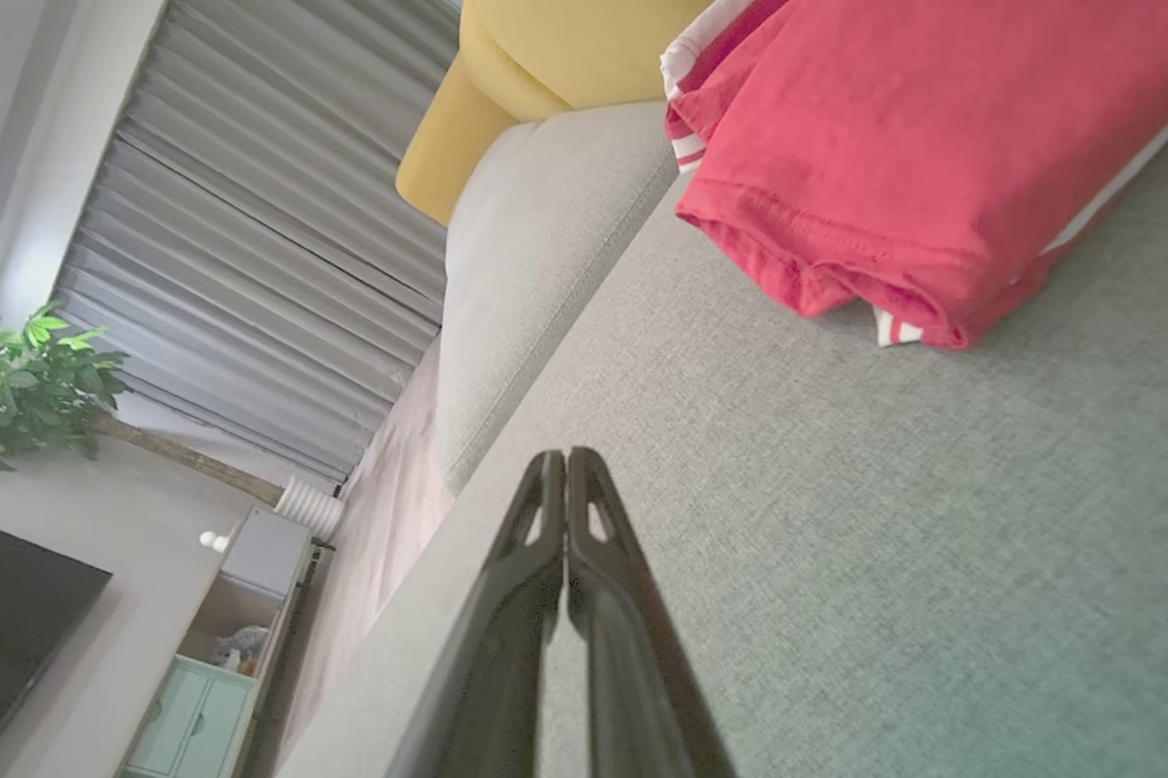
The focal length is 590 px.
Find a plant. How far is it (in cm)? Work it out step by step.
Pixel: (40, 384)
Edges: (1, 470), (72, 327)
Apparent size = sqrt((72 - 1)^2 + (470 - 327)^2) = 160 px
Real size: about 75.0 cm
Depth = focal length * real size / apparent size = 590 * 75.0 / 160 = 276.6 cm
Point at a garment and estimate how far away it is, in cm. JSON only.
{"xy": [942, 122], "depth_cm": 15.4}
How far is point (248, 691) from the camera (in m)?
2.188
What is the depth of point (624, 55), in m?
0.750
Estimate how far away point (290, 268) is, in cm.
337.5
